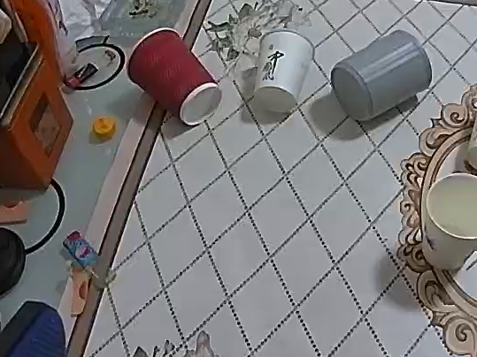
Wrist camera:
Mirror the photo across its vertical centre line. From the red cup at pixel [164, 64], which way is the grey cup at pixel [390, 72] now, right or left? left
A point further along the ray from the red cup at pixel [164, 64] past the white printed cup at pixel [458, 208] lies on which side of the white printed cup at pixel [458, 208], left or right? right
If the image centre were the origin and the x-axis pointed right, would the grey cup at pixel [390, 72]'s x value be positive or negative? positive
